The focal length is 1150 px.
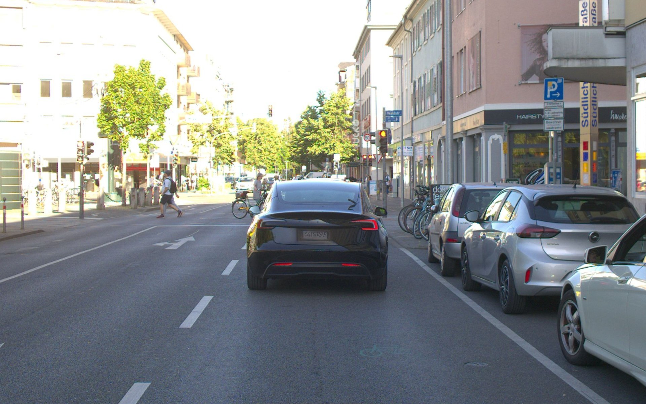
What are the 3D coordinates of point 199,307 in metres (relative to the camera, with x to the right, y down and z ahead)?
(-1.41, 1.26, 13.34)

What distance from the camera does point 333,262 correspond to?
46.6 feet

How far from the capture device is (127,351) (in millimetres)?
9948

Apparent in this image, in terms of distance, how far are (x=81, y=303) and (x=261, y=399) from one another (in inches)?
237

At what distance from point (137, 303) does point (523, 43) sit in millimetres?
30596

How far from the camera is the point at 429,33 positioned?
66088mm

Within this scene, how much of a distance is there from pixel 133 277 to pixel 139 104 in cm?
4304

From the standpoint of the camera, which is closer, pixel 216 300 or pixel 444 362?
pixel 444 362

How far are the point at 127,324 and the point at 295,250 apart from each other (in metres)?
3.00

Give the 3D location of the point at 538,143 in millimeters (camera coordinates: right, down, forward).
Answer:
(8960, -2215, 47387)

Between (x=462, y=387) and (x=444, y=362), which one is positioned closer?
(x=462, y=387)

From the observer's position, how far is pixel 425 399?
8060mm

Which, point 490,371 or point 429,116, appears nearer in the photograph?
point 490,371

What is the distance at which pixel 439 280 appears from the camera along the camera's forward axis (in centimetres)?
1696

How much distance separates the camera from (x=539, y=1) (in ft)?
137

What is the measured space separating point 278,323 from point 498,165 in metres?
31.3

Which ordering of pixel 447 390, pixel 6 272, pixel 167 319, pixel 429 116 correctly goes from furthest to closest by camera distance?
pixel 429 116 → pixel 6 272 → pixel 167 319 → pixel 447 390

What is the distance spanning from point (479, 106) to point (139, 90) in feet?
65.4

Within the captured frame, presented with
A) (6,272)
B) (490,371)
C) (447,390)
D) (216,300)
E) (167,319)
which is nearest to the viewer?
(447,390)

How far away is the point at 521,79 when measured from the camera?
42058mm

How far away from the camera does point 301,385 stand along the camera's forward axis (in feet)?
27.9

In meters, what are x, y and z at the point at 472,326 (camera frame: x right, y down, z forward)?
(1.58, 1.32, 11.95)

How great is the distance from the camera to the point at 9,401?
7834mm
